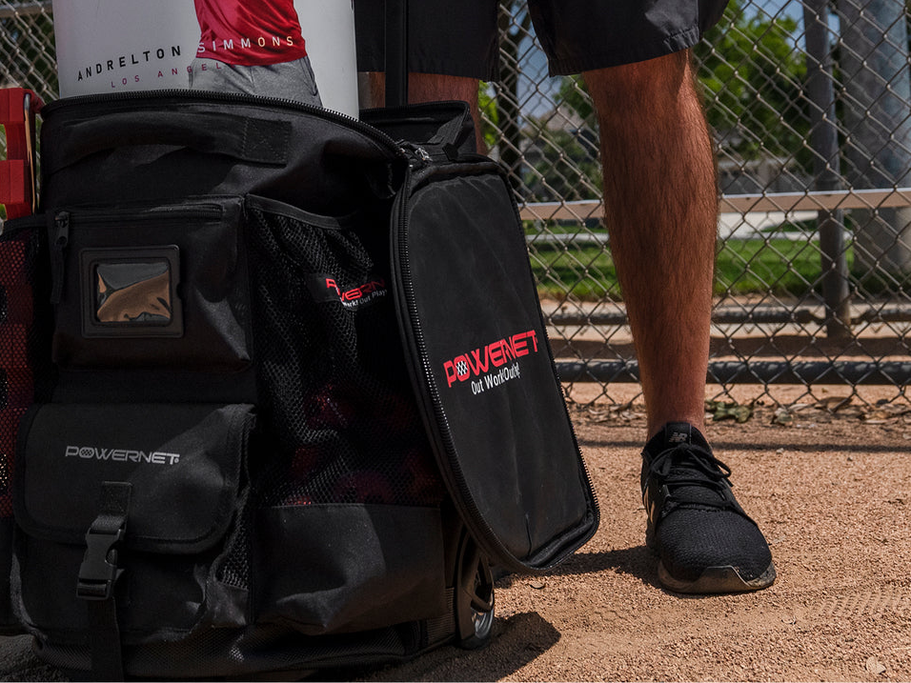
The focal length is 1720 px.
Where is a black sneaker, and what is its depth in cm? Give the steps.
Location: (698, 519)
Opposite edges: (657, 433), (732, 591)
Apparent size = √((732 - 657)² + (591 - 433)²) = 175 px
Physical size ≈ 17.6 cm
Depth = focal length · physical size / apparent size = 1720 · 17.6 / 175 = 173.0 cm
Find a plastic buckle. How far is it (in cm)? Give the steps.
Location: (99, 564)
Opposite edges: (93, 600), (98, 519)
Apparent size = √((98 - 93)² + (600 - 519)²) = 81 px
Physical size ≈ 6.7 cm
Depth = focal length · physical size / apparent size = 1720 · 6.7 / 81 = 142.3 cm
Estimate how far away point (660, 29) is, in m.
1.83
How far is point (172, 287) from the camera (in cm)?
147.2
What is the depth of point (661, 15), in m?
1.83
